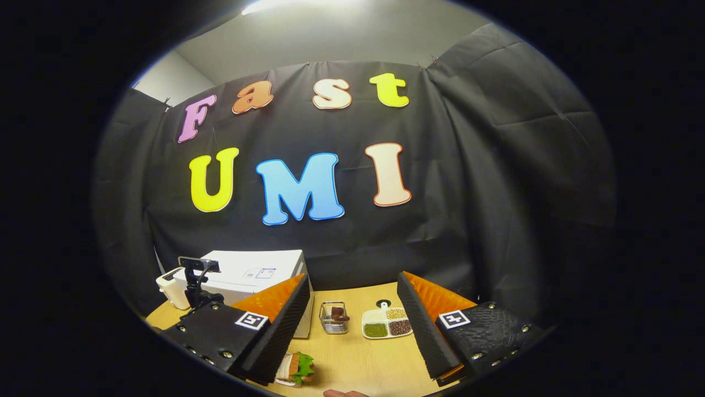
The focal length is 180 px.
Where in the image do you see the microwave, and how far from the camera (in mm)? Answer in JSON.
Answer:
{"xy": [259, 273], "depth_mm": 403}

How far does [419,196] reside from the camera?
738 mm

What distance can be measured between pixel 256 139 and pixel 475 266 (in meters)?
1.163

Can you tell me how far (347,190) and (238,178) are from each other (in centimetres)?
47.8

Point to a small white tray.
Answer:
(283, 381)

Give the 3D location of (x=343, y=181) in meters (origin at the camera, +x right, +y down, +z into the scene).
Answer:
(-0.039, -0.098, 0.707)

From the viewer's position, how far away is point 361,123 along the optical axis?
717 millimetres

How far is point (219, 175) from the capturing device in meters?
0.612

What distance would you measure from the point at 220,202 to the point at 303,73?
851mm

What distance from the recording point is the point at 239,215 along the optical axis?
637 millimetres

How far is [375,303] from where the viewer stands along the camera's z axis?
1.770 feet

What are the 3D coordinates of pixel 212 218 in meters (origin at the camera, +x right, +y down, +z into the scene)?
(-0.644, 0.081, 0.607)

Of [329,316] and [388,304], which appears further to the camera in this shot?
[388,304]

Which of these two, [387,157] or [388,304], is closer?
[388,304]

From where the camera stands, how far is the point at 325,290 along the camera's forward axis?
64.9cm

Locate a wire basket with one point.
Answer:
[333,317]

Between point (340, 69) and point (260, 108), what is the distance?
49.5 cm

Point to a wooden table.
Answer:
(352, 358)

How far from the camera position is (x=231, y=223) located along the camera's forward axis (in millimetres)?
628

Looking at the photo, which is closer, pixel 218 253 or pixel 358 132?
pixel 218 253

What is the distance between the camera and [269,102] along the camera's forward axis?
0.639 meters
